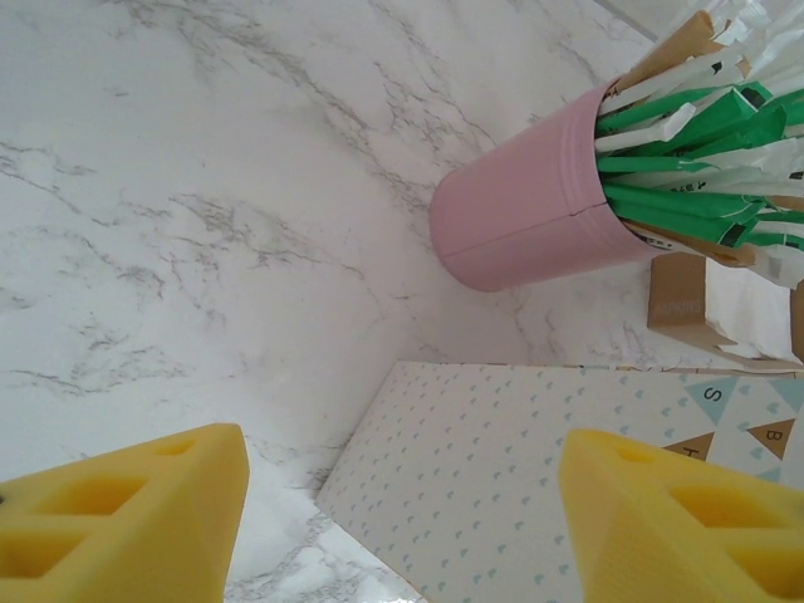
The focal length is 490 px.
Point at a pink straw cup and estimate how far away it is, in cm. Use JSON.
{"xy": [523, 214], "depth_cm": 29.3}
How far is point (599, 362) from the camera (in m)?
0.453
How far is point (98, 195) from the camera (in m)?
0.276
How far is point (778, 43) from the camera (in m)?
0.232
